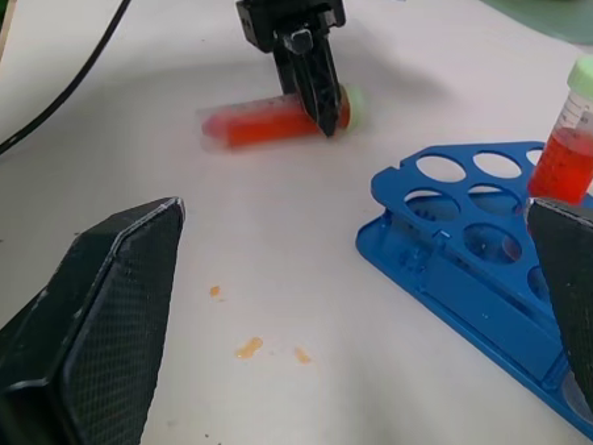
What's the range from the camera to the surface at column 424, row 90? [m] Round it. Return JSON.
Answer:
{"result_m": 0.43}
Depth of the red tube at column 268, row 121 from the viewer? [m] Round it. Return JSON.
Answer:
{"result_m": 0.34}
how far between the red tube at column 268, row 121 and the surface at column 538, row 253
[m] Round it. Return JSON.
Answer:
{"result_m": 0.26}
So how far away from us is the surface at column 165, row 424 in this picture? [m] Round it. Return JSON.
Answer:
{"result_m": 0.20}
How far is it from the surface at column 165, row 424 over to the surface at column 400, row 132? [m] Round it. Return JSON.
Answer:
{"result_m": 0.26}
quick check: the surface at column 203, row 323 or the surface at column 400, row 132 closer to cam? Return JSON.
Answer:
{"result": "surface at column 203, row 323"}
For this image, determine the depth of the surface at column 538, row 253. [m] Round it. Return JSON.
Answer:
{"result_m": 0.10}
